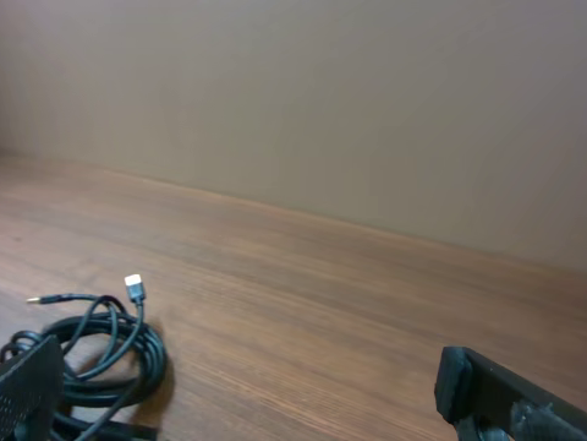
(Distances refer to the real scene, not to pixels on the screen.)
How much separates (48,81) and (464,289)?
840 mm

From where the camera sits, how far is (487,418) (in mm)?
83

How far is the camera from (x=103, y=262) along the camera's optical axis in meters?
0.472

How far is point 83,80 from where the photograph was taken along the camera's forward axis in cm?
73.1

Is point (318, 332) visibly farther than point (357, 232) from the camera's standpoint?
No

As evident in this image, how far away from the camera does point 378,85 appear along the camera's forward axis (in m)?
0.559

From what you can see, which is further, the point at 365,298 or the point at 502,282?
the point at 502,282

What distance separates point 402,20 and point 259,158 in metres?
0.288

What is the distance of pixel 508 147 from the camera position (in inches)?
21.07

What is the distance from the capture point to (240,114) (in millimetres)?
647

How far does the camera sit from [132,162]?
76.4cm

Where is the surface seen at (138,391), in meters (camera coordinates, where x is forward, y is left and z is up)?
(0.286, 0.116, -0.128)

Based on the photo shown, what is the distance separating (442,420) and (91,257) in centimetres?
42.0

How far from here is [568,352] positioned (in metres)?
0.407

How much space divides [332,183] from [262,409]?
1.304 ft

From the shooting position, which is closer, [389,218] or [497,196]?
[497,196]

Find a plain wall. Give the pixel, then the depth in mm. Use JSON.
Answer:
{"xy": [360, 110], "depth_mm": 580}

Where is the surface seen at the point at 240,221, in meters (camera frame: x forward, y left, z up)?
(0.614, 0.084, -0.001)
